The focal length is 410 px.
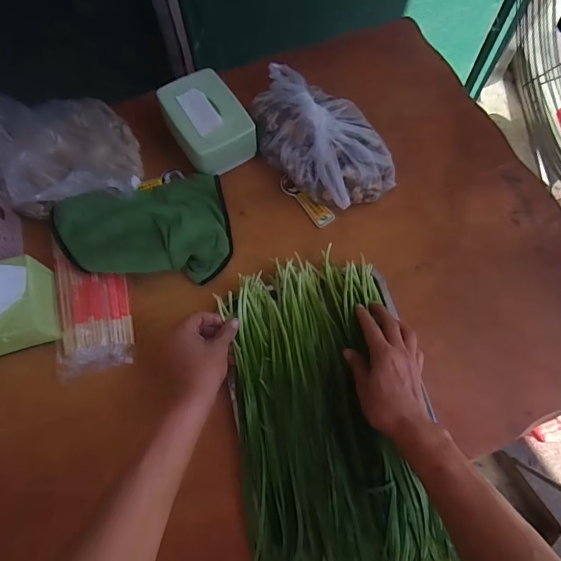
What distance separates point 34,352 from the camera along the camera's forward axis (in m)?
0.57

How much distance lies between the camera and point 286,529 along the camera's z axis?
47.2 cm

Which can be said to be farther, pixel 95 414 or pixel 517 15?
pixel 517 15

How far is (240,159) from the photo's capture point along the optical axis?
26.83 inches

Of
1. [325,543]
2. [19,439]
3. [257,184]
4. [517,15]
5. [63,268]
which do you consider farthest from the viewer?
[517,15]

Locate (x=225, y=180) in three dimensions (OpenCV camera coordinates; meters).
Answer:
(-0.094, -0.169, 0.687)

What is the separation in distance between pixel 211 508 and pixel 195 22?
893mm

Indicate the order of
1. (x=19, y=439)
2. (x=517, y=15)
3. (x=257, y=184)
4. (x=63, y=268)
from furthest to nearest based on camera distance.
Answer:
(x=517, y=15) → (x=257, y=184) → (x=63, y=268) → (x=19, y=439)

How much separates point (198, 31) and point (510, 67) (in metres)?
1.34

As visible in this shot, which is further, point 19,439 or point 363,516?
point 19,439

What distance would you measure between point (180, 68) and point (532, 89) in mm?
1330

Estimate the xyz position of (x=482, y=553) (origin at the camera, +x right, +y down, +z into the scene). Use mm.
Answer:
(174, 235, 350)

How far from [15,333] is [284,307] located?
1.163 ft

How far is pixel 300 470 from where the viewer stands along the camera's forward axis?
19.39 inches

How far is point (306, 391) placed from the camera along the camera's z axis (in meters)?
0.53

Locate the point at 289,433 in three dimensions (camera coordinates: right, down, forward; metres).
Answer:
(0.011, 0.192, 0.510)

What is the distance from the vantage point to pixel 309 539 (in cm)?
47.4

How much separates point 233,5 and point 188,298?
665mm

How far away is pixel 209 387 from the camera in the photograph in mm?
462

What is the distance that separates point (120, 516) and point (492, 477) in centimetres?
122.7

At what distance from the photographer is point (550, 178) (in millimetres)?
1562

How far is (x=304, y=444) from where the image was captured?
50.3cm

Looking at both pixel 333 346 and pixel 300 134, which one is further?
pixel 300 134
